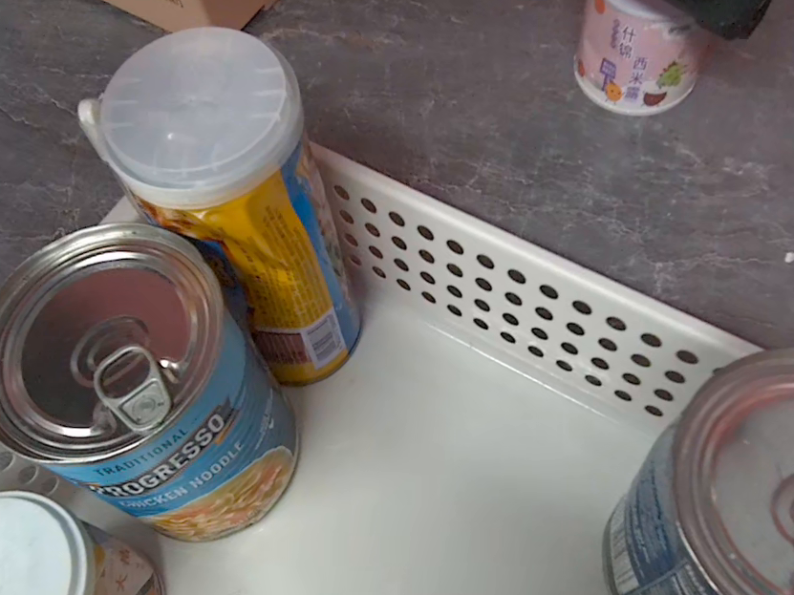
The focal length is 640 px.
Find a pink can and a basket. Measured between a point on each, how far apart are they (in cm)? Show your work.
Pink can: pixel (640, 67), depth: about 36.1 cm
Basket: pixel (515, 279), depth: about 27.1 cm
Difference across the image: about 15.0 cm
Depth difference = 36.1 - 27.1 = 9.0 cm
Straight-line distance = sqrt(difference across the image^2 + depth difference^2) = sqrt(15.0^2 + 9.0^2) = 17.5 cm
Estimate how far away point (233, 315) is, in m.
0.226
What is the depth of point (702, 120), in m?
0.384
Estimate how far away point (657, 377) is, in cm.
27.0
